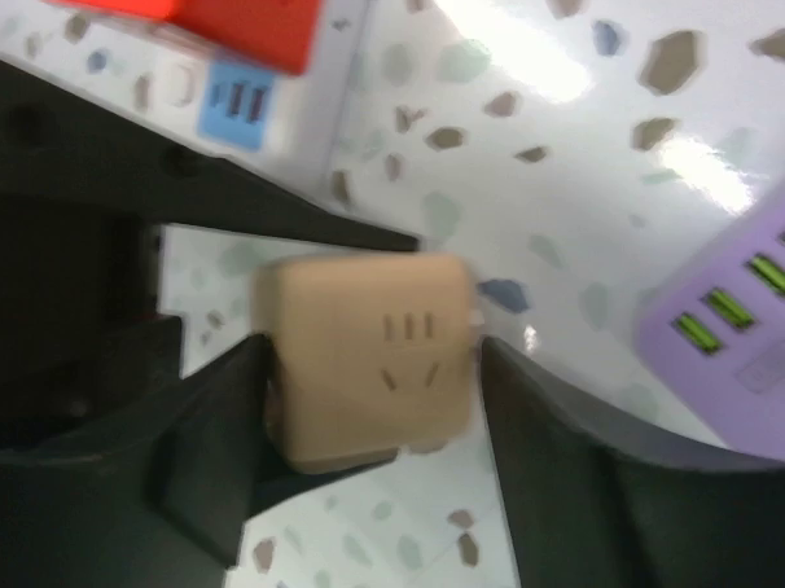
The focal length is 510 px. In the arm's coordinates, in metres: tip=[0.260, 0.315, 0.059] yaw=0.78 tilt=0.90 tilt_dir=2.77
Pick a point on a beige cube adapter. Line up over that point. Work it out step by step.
Beige cube adapter: at (372, 336)
Going straight down, the gripper lands at: (375, 346)
Error right in the image ≈ 0.006 m
Error up in the image ≈ 0.006 m
Image right, in the arm's axes = (cos(yaw), sin(yaw)) = (cos(0.78), sin(0.78)) = (0.711, 0.703)
Image up, in the arm's axes = (-sin(yaw), cos(yaw)) = (-0.703, 0.711)
Move = error right · image right + error up · image up = 0.006 · (0.711, 0.703) + 0.006 · (-0.703, 0.711) = (0.000, 0.008) m
Target = tip + move = (0.260, 0.315) + (0.000, 0.008) = (0.260, 0.323) m
Distance to move = √(0.000² + 0.008²) = 0.008 m
Lined up before moving (within 0.02 m)? 0.008 < 0.02, so yes
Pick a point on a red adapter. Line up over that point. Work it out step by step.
Red adapter: at (257, 11)
Going straight down, the gripper lands at: (375, 346)
Error right in the image ≈ -0.034 m
Error up in the image ≈ 0.098 m
Image right, in the arm's axes = (cos(yaw), sin(yaw)) = (cos(0.78), sin(0.78)) = (0.711, 0.703)
Image up, in the arm's axes = (-sin(yaw), cos(yaw)) = (-0.703, 0.711)
Move = error right · image right + error up · image up = -0.034 · (0.711, 0.703) + 0.098 · (-0.703, 0.711) = (-0.093, 0.046) m
Target = tip + move = (0.260, 0.315) + (-0.093, 0.046) = (0.167, 0.361) m
Distance to move = √((-0.093)² + 0.046²) = 0.104 m
Lined up before moving (within 0.02 m)? 0.104 ≥ 0.02, so no
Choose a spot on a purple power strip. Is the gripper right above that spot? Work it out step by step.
Purple power strip: at (731, 386)
Going straight down, the gripper lands at: (375, 346)
Error right in the image ≈ 0.091 m
Error up in the image ≈ -0.007 m
Image right, in the arm's axes = (cos(yaw), sin(yaw)) = (cos(0.78), sin(0.78)) = (0.711, 0.703)
Image up, in the arm's axes = (-sin(yaw), cos(yaw)) = (-0.703, 0.711)
Move = error right · image right + error up · image up = 0.091 · (0.711, 0.703) + (-0.007) · (-0.703, 0.711) = (0.070, 0.059) m
Target = tip + move = (0.260, 0.315) + (0.070, 0.059) = (0.330, 0.374) m
Distance to move = √(0.070² + 0.059²) = 0.092 m
Lined up (within 0.02 m)? 0.092 ≥ 0.02, so no
